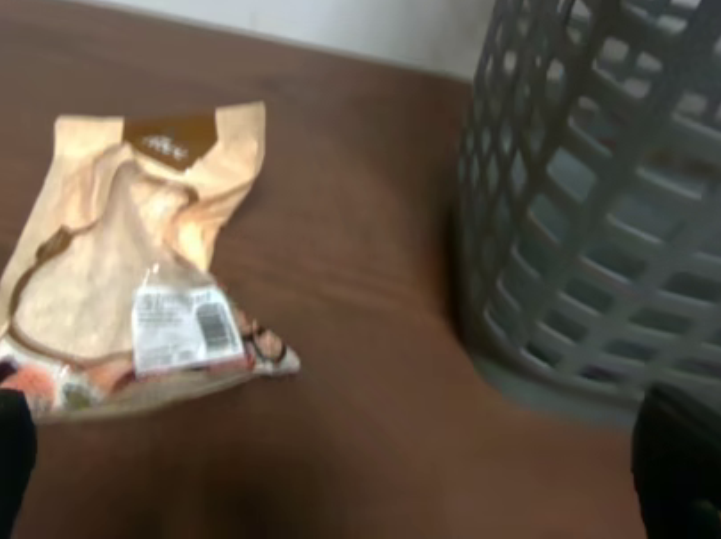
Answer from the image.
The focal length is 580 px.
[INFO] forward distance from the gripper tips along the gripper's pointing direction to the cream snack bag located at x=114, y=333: 5.6 inches
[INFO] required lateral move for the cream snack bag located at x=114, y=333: left
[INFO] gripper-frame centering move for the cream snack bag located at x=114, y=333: 3.4 inches to the left, then 3.5 inches down
